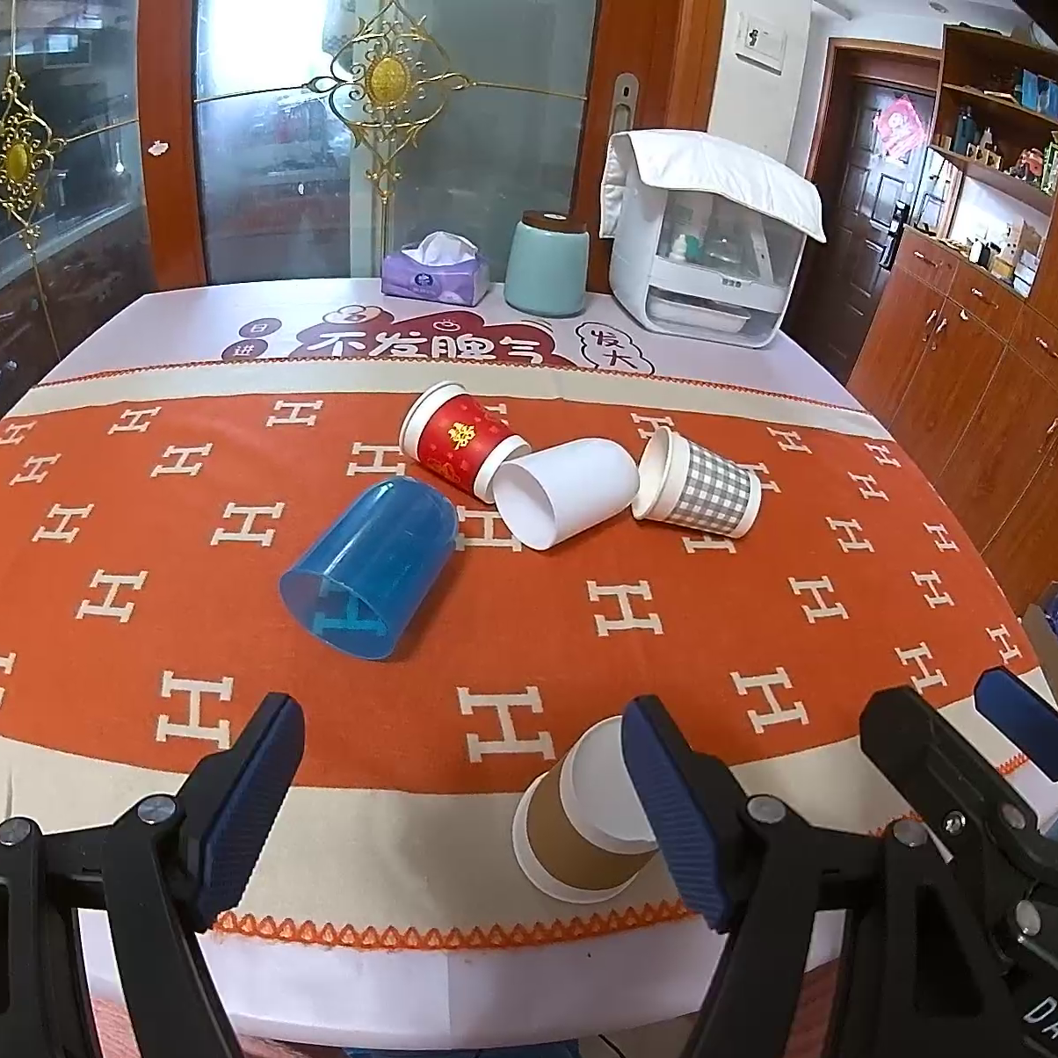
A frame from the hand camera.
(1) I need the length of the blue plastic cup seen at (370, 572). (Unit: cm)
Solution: close to 11.3 cm
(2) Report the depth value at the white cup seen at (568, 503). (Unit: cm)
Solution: The camera is 34.6 cm from the white cup seen at (568, 503).
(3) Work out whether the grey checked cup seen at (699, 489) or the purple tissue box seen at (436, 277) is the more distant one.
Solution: My answer is the purple tissue box.
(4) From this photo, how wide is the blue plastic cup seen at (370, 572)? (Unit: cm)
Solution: Somewhere near 6.7 cm.
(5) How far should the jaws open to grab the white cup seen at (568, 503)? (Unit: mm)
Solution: Just about 61 mm.
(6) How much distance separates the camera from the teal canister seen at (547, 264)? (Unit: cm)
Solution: Its depth is about 63.8 cm.
